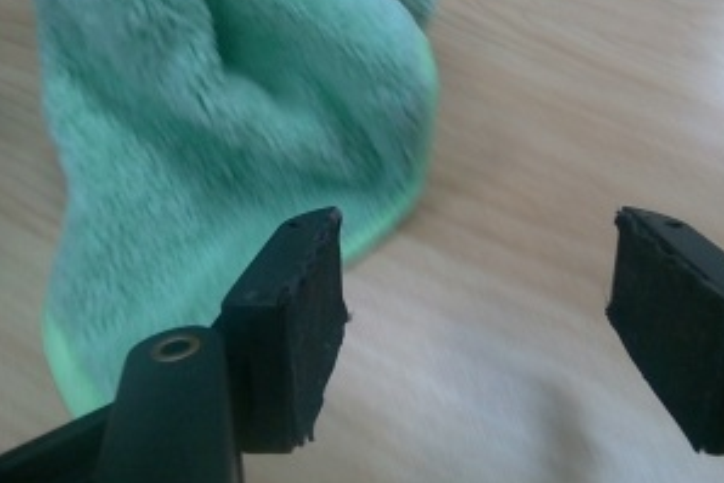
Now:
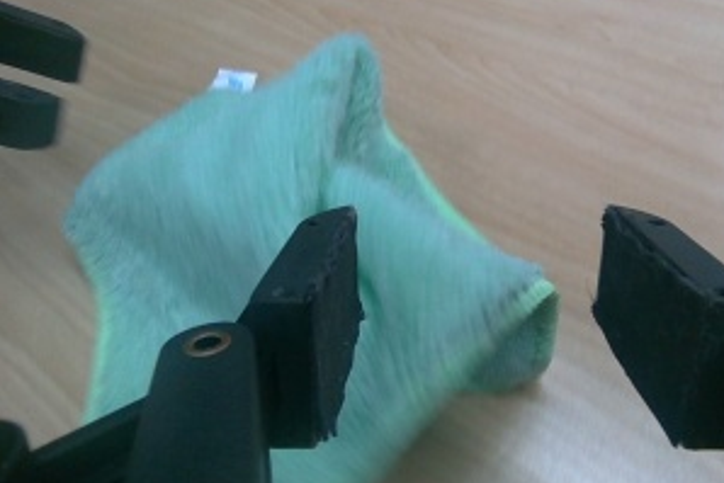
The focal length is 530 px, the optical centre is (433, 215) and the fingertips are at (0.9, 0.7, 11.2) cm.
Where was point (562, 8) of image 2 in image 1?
out of view
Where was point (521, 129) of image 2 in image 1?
[467, 64]
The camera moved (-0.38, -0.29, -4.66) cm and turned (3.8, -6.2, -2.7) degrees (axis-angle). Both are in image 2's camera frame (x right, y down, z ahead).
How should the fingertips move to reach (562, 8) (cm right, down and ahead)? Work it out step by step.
In image 1: out of view, so can't triangulate
Estimated depth ~ 32.6 cm
Right of the camera = (x - centre x) * depth / focal length = (562 - 433) * 32.6 / 530 = 7.9 cm
Down from the camera = (y - centre y) * depth / focal length = (8 - 215) * 32.6 / 530 = -12.7 cm
Offset = (right, down, depth) - fingertips = (7.9, -12.7, 32.6) - (0.9, 0.7, 11.2) = (7.0, -13.4, 21.4) cm
If I closed now, would that point be between the fingertips? no
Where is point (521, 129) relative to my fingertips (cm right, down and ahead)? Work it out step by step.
In image 1: (467, 64)
Lens distortion: small
Without the rotation = (467, 64) rotated by (-3.8, 6.2, 2.7) degrees = (530, 103)
Shift in y = 103 - 129 = -26 px
Pixels from centre = 103 - 215 = -112 px
Depth = (focal length * move down - pixels from centre * move ahead) / shift = (530 * (-0.29) - (-112) * (-4.66)) / (-26) = (-153.7 - 521.92) / (-26) = -675.62 / (-26) = 26.0 cm
Right of the camera = (x - centre x) * depth / focal length = (521 - 433) * 26.0 / 530 = 4.3 cm
Down from the camera = (y - centre y) * depth / focal length = (129 - 215) * 26.0 / 530 = -4.2 cm
Offset = (right, down, depth) - fingertips = (4.3, -4.2, 26.0) - (0.9, 0.7, 11.2) = (3.4, -4.9, 14.8) cm
If I closed now, would that point be between the fingertips? no
